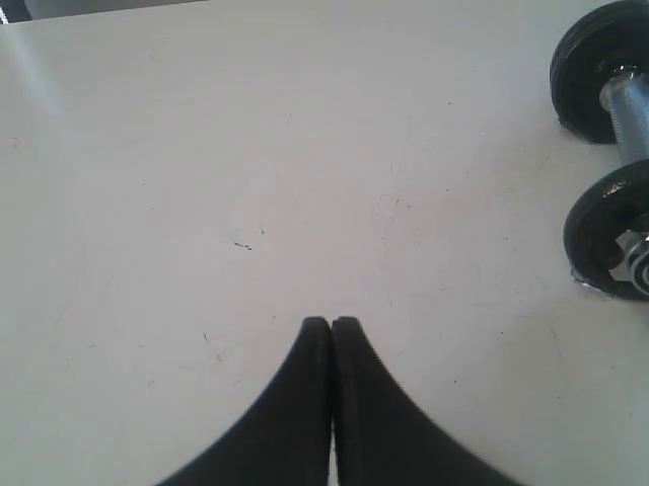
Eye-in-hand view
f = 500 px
Calculate the distance from the bar near 629,102 to point 361,291. Report lengths in centimeters. Answer in a sentence. -> The actual distance between the bar near 629,102 and point 361,291 is close to 21.1 centimetres.
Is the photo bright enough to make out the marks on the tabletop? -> Yes, the lighting is bright enough to see the small dark marks on the tabletop.
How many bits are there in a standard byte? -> Eight bits
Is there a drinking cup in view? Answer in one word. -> No
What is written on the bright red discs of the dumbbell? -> The dumbbell's discs are black, not bright red.
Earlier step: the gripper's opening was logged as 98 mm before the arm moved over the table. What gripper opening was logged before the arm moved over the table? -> The logged gripper opening was 98 mm.
The bar near 629,102 or point 95,126: which one is nearer the camera? Answer in a sentence. -> From the camera's viewpoint, the closer of the bar near 629,102 and point 95,126 is the bar near 629,102.
Depth estimate for point 69,384, please. Report lengths in centimeters. Answer in a sentence. -> From the viewpoint of this photo, point 69,384 is 25.8 centimetres away.
